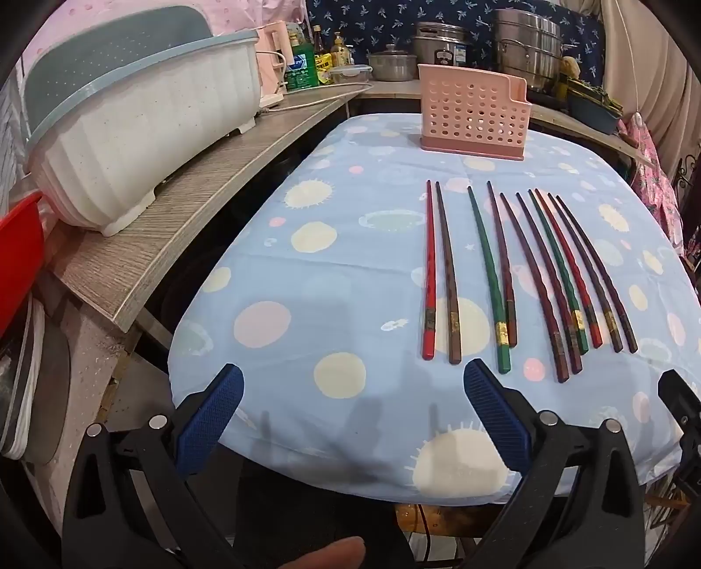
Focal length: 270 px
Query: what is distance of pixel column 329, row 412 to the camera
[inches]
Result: 6.2
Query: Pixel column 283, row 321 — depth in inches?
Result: 8.2
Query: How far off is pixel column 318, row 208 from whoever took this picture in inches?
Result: 12.0
